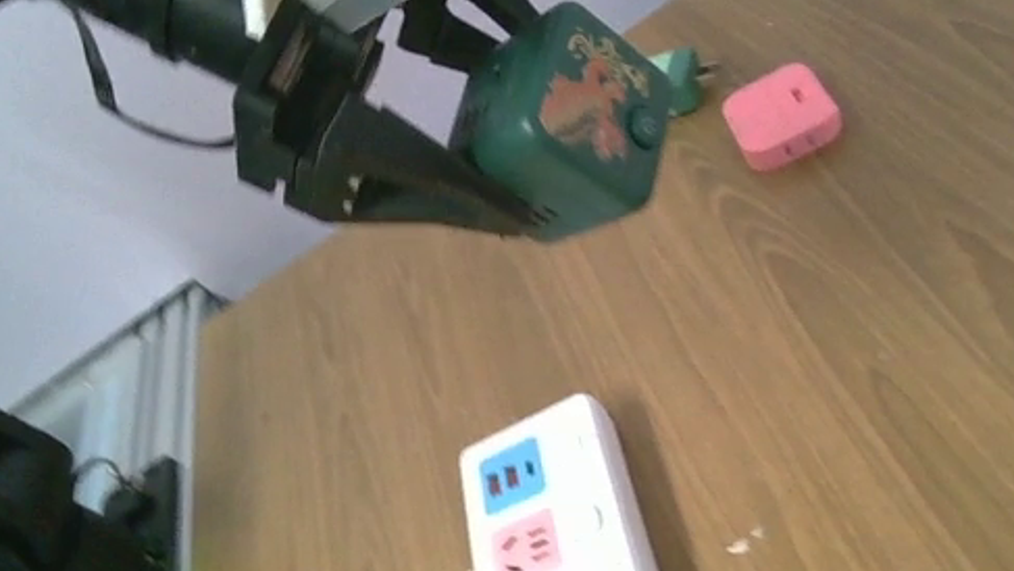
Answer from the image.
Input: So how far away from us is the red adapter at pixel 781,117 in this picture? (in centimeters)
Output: 46.7 cm.
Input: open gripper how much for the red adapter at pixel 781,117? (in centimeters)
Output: 5.4 cm.
